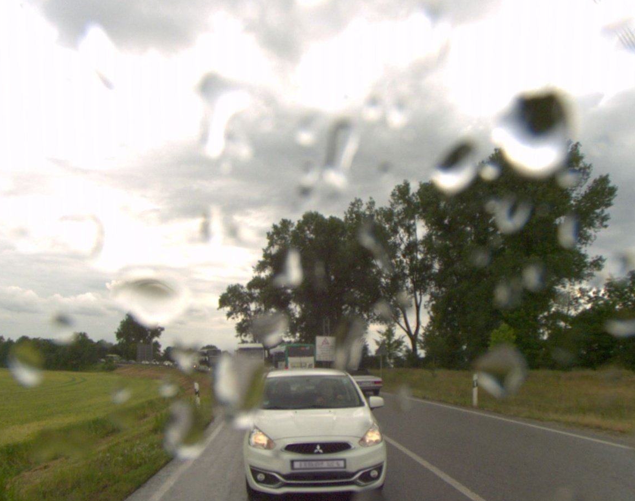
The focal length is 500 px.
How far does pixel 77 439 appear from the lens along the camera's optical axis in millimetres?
13916

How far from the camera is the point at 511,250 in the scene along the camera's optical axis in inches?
2450

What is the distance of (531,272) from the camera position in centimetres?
6094

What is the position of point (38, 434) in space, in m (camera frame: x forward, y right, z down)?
(13.10, -7.99, 5.14)

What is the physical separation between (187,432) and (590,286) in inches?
2671

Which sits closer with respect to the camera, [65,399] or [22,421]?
[22,421]

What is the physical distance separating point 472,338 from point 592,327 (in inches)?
555

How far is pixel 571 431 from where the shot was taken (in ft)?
36.0

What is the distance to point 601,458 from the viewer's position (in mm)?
7979

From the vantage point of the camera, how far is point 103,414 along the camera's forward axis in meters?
18.8

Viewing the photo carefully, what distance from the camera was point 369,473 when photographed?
5.49 m

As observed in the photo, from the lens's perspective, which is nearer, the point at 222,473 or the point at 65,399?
the point at 222,473

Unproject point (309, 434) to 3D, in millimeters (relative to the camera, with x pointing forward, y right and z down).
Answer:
(5230, -86, 2008)

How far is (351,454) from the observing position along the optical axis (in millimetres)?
5489

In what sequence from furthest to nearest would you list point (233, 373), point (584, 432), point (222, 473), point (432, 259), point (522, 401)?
point (432, 259)
point (233, 373)
point (522, 401)
point (584, 432)
point (222, 473)

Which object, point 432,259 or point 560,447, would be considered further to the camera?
point 432,259

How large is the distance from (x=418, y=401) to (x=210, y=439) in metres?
11.1

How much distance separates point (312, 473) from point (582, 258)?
2689 inches

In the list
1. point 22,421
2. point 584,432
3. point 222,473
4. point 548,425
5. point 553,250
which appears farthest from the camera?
point 553,250

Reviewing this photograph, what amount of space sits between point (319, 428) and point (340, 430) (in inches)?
17.0

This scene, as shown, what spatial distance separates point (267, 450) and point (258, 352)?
40.7 metres

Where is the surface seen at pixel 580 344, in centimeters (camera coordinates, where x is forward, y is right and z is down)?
(5048, 2591, 948)

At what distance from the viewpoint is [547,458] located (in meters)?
7.85
